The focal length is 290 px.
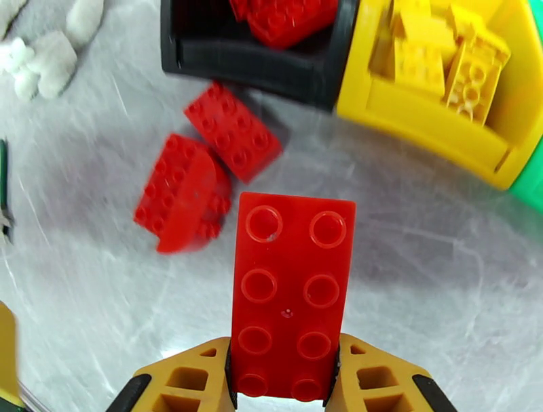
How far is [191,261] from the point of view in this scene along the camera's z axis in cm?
18.0

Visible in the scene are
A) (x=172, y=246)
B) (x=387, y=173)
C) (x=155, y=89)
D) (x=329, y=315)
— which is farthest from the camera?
(x=155, y=89)

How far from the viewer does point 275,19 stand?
0.548 ft

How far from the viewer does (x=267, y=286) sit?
72 mm

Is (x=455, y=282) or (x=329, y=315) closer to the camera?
(x=329, y=315)

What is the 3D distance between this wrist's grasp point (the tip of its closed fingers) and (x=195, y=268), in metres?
0.106

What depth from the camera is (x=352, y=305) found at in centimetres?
16.4

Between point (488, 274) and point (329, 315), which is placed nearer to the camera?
point (329, 315)

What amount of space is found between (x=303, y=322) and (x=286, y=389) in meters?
0.023

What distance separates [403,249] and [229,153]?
12.1cm

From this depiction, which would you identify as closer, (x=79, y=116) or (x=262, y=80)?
(x=262, y=80)

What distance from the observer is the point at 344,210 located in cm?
7.2

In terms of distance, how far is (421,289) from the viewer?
15.9 centimetres

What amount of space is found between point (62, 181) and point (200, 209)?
17.0 cm

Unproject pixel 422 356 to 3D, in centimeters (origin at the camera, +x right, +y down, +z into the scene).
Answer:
(9.7, 10.0, 15.3)

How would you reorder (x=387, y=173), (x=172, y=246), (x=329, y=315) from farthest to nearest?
(x=387, y=173), (x=172, y=246), (x=329, y=315)

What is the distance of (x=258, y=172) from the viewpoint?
0.571ft

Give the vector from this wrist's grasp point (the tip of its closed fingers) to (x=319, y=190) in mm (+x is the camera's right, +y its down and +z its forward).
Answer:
(23, -60, 85)

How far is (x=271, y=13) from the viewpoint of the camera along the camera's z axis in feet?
0.549

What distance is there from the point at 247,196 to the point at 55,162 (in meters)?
0.255

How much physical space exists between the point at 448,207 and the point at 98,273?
0.262 metres

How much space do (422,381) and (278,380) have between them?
0.041 metres

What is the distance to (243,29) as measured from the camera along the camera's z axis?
0.635 ft

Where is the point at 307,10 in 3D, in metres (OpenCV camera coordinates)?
(0.021, -0.142, 0.167)

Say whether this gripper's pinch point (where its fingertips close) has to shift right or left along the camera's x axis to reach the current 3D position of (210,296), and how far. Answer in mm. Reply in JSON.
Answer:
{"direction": "left", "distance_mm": 46}

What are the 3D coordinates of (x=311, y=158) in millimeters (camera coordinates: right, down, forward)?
(21, -31, 178)

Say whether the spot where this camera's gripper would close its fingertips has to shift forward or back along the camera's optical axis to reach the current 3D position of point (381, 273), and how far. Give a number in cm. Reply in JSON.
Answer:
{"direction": "forward", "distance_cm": 7.4}
